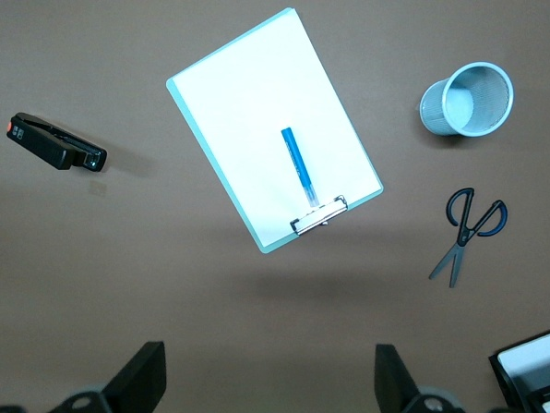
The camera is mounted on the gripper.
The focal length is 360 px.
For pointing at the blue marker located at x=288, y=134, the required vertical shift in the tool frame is up.
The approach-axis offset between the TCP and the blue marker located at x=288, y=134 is 39.6 cm.
